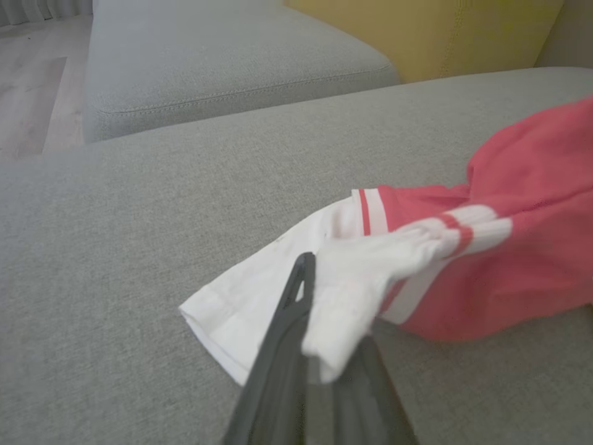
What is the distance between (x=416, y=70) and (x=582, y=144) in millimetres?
595

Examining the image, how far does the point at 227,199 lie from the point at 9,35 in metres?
3.237

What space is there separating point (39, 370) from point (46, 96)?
171.2cm

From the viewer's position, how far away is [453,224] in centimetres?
7.9

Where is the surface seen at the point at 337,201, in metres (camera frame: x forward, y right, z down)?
(0.191, 0.026, -0.013)

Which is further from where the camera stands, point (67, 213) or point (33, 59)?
point (33, 59)

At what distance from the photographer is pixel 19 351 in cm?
13.7

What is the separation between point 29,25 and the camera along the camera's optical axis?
2496 mm

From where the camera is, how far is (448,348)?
0.426 ft

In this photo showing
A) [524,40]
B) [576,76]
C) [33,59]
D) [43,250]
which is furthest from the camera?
[33,59]

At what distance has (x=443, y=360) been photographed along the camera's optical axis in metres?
0.127

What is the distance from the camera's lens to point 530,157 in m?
0.102

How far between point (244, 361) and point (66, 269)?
121mm

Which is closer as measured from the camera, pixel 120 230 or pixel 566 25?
pixel 120 230

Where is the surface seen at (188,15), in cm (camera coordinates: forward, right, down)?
(72.1, -25.0, -47.9)

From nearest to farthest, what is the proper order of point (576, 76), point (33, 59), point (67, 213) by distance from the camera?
1. point (67, 213)
2. point (576, 76)
3. point (33, 59)

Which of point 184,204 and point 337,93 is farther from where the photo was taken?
point 337,93

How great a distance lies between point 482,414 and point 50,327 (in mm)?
198

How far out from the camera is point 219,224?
0.621ft

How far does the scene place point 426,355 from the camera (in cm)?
12.8

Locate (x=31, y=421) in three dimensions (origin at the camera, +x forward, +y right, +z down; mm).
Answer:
(117, -106, 79)

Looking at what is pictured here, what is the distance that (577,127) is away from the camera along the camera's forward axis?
98 millimetres

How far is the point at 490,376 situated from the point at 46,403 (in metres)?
0.187
